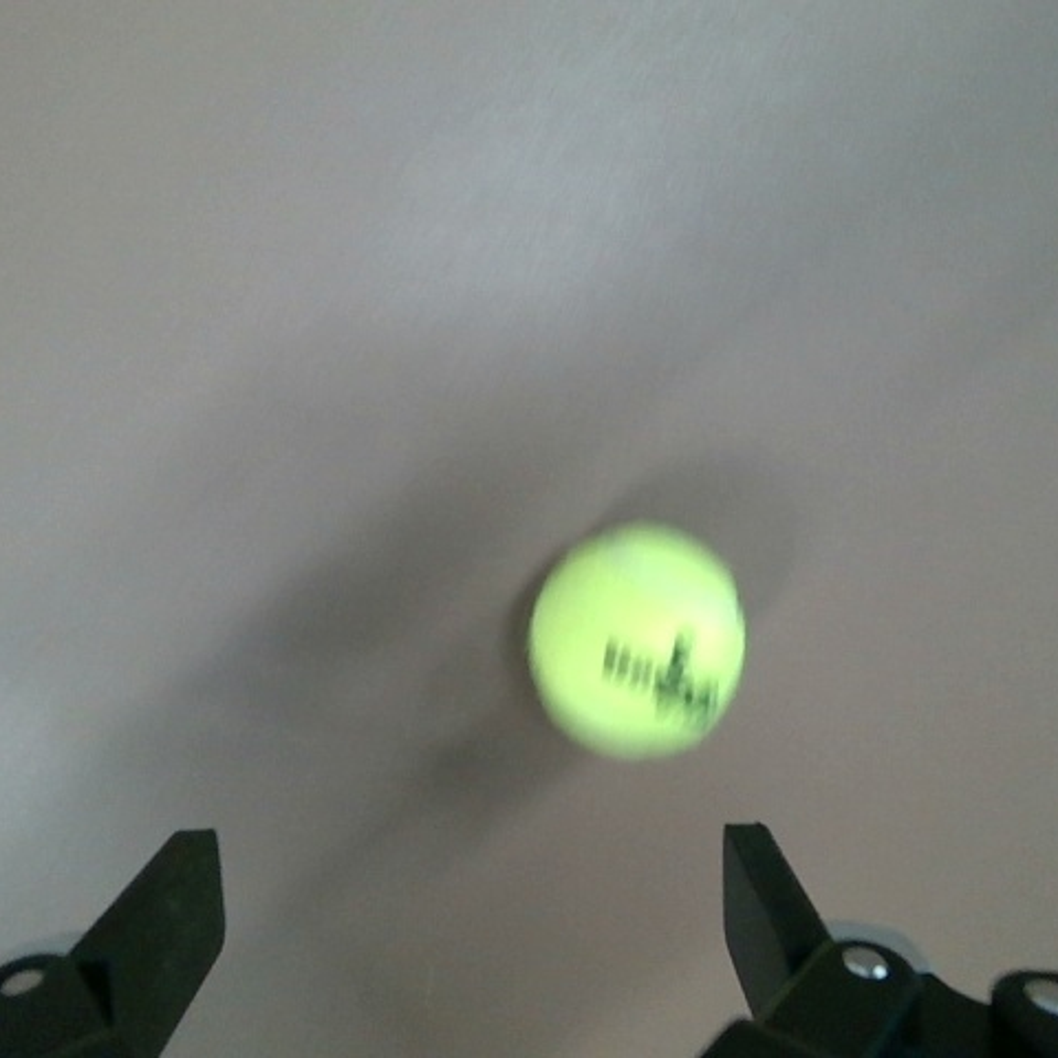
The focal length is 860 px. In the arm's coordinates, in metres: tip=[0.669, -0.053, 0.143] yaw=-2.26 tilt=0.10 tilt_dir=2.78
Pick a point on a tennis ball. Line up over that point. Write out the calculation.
Tennis ball: at (640, 622)
Where the gripper would land: (481, 610)
Offset right in the picture ≈ 0.047 m
Offset up in the picture ≈ 0.013 m
Picture right, in the arm's axes = (cos(yaw), sin(yaw)) = (cos(-2.26), sin(-2.26)) = (-0.636, -0.772)
Picture up, in the arm's axes = (-sin(yaw), cos(yaw)) = (0.772, -0.636)
Move = offset right · picture right + offset up · picture up = 0.047 · (-0.636, -0.772) + 0.013 · (0.772, -0.636) = (-0.020, -0.045) m
Target = tip + move = (0.669, -0.053) + (-0.020, -0.045) = (0.649, -0.098) m
Length of the move = √((-0.020)² + (-0.045)²) = 0.049 m
Lined up to begin with (within 0.02 m)? 0.049 ≥ 0.02, so no
